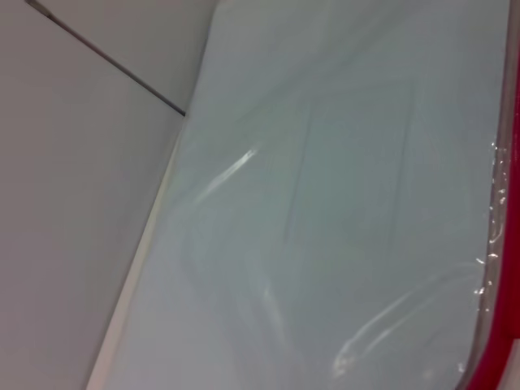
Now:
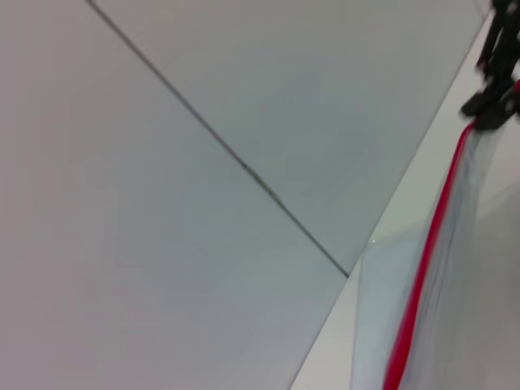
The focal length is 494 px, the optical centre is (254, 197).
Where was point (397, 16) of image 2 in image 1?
out of view
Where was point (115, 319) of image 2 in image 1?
out of view
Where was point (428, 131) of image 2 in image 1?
out of view
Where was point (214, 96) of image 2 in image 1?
out of view
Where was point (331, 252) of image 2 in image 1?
[155, 84]
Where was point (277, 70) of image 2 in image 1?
out of view
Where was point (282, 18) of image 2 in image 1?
out of view
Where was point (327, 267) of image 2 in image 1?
[152, 105]
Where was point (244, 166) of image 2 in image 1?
out of view
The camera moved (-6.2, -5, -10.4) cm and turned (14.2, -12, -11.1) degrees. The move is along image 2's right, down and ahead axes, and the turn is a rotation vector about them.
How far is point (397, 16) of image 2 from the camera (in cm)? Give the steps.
Match in image 1: out of view, so can't triangulate
Estimated depth ≈ 54.2 cm
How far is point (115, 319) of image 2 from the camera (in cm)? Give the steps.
Match in image 1: out of view, so can't triangulate
Estimated depth ≈ 34.5 cm
